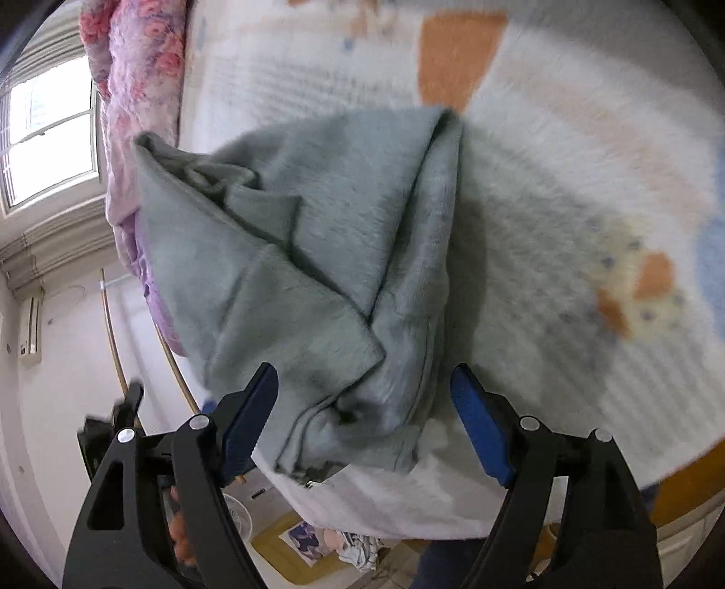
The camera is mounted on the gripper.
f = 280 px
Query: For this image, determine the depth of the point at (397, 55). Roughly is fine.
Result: Approx. 9 cm
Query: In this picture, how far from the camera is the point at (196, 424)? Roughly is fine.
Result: Approx. 7 cm
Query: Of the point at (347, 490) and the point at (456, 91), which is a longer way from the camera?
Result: The point at (347, 490)
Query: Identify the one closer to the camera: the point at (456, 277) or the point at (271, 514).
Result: The point at (456, 277)
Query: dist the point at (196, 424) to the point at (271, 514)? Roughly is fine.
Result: Approx. 198 cm
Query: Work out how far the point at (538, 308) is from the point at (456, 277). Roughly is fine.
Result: Approx. 4 cm
